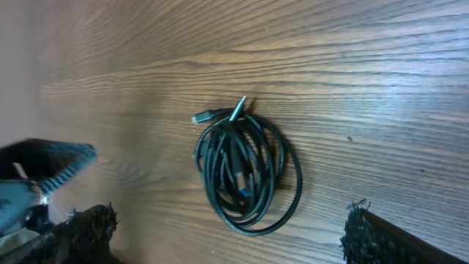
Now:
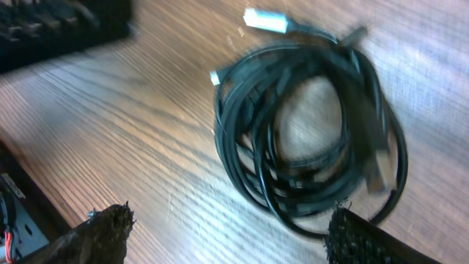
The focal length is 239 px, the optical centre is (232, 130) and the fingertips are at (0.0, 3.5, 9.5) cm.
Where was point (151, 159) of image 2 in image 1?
[189, 223]
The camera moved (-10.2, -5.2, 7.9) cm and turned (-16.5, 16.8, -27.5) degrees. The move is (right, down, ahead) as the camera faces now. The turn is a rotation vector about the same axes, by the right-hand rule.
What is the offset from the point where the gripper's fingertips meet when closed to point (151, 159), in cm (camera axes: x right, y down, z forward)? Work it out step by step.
In image 1: (189, 223)
Lens distortion: small
Without the rotation = (189, 223) rotated by (16.5, -16.8, 27.5) degrees = (91, 109)
Disparity in x = 91 - 151 = -60 px
Pixels from centre = 91 - 232 = -141 px
Depth = (focal length * move right - pixels from centre * move ahead) / disparity = (239 * (-10.2) - (-141) * 7.9) / (-60) = (-2437.8 - (-1113.9)) / (-60) = -1323.9 / (-60) = 22.1 cm
Right of the camera = (x - centre x) * depth / focal length = (151 - 232) * 22.1 / 239 = -7.5 cm
Down from the camera = (y - centre y) * depth / focal length = (159 - 130) * 22.1 / 239 = 2.7 cm
Offset = (right, down, depth) - fingertips = (-7.5, 2.7, 22.1) - (0.0, 3.5, 9.5) = (-7.5, -0.8, 12.6) cm
Would the fingertips close on that exact spot? no
